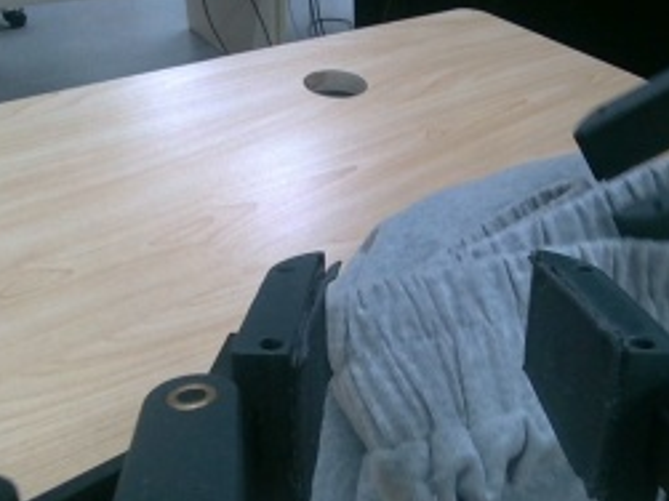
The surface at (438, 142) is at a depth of 39.2 centimetres.
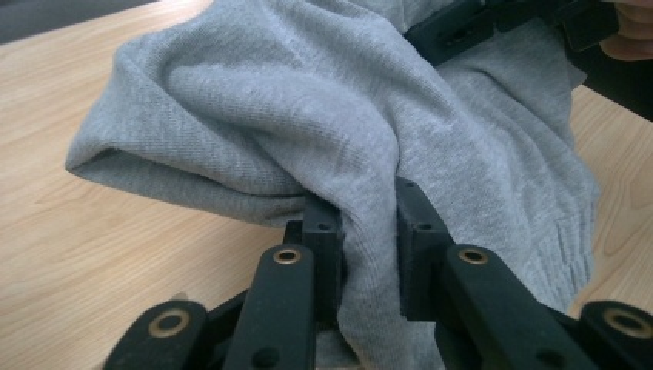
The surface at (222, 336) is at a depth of 6.6 centimetres.
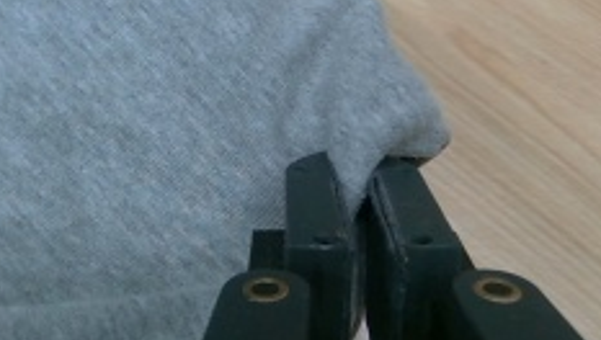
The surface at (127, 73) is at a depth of 12.0 centimetres.
